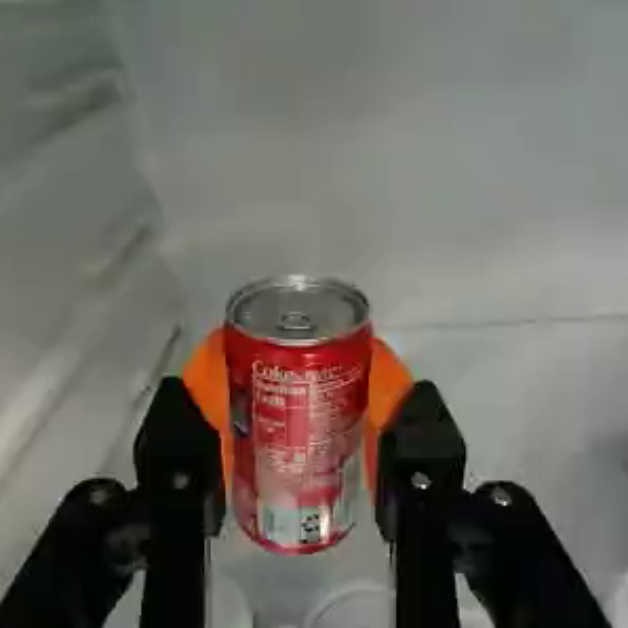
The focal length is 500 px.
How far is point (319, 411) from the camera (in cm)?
17.8
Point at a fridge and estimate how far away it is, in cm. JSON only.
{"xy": [591, 83], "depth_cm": 29.0}
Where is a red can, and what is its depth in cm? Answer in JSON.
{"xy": [296, 331], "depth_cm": 17.5}
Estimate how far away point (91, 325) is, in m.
0.262
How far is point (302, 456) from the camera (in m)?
0.184
